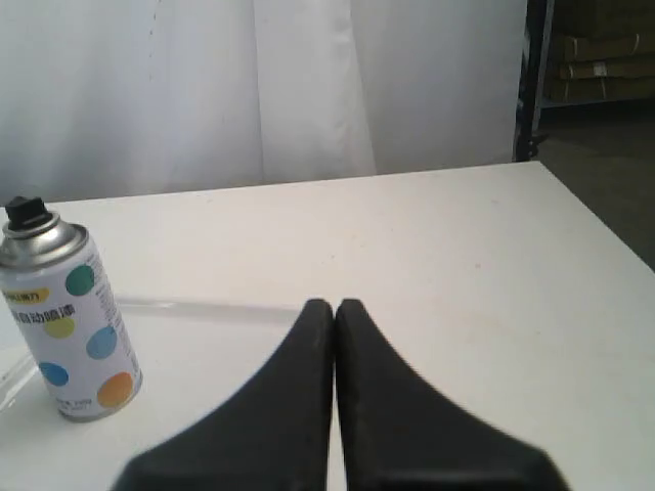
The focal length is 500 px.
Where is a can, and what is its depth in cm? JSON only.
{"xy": [55, 288], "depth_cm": 31.2}
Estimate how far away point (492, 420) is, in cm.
34.2
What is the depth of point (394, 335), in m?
0.42
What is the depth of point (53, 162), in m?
0.82
